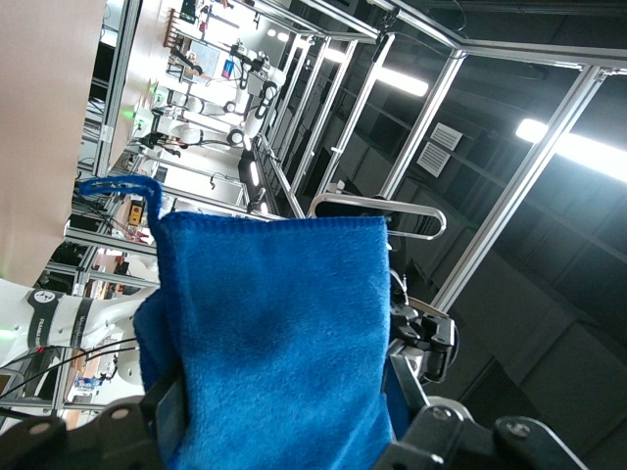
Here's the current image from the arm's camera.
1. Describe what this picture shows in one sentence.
A blue cloth is held up close to the camera between dark gripper fingers, with white robot arms, metal framing and ceiling lights in a workshop-like space behind it.
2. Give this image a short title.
Blue cloth in a robot lab
3. Give the depth of the towel at x=273, y=333 relative to the camera. [cm]
14.8 centimetres
4. Which is the more distant of pixel x=63, y=221 and pixel x=303, y=424?
Pixel x=63, y=221
5. From this vantage point, how far off is pixel x=198, y=399? [cm]
13.6 centimetres
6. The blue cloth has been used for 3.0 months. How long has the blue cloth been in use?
3.0 months
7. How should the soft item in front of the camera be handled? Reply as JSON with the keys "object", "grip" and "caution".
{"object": "blue cloth", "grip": "pinch a fold firmly between the fingers", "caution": "move slowly so it does not slip or snag on the metal frame"}
